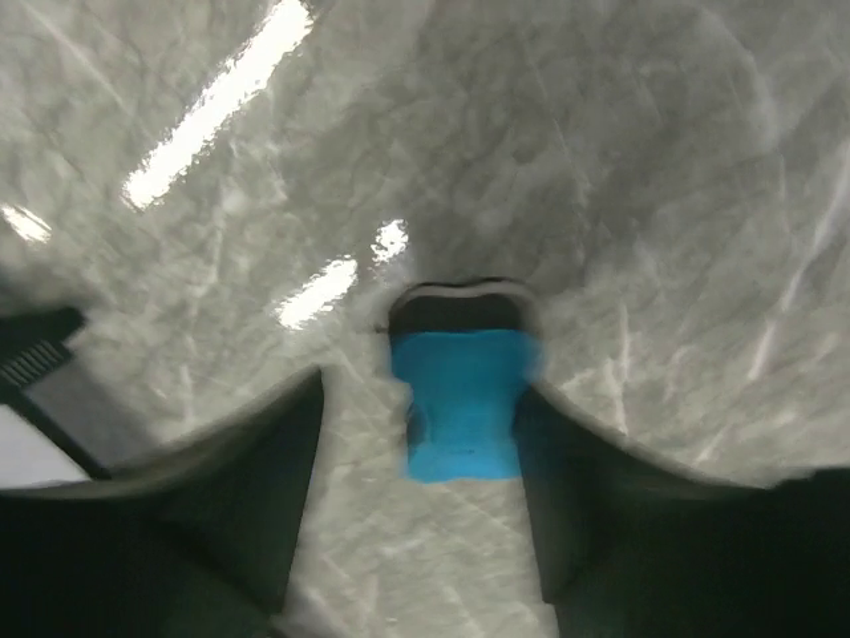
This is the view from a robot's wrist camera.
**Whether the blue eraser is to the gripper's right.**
Yep

